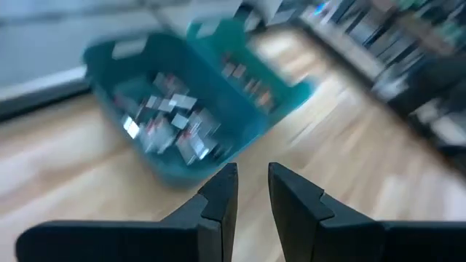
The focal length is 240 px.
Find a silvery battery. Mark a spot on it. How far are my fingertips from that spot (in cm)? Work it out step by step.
Where the fingertips would meet: pixel (256, 174), depth ≈ 11.0 cm
Silvery battery: pixel (183, 101), depth ≈ 35.0 cm
Ahead = object depth − fingertip depth = 35.0 − 11.0 = 24.0 cm
Right of the fingertips ≈ -8.5 cm
Down from the fingertips ≈ -6.6 cm
Straight-line distance = √(ahead² + right² + down²) = √(24.0² + (-8.5)² + (-6.6)²) = 26.3 cm
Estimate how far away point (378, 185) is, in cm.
42.1
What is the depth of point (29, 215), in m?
0.221
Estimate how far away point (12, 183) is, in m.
0.229
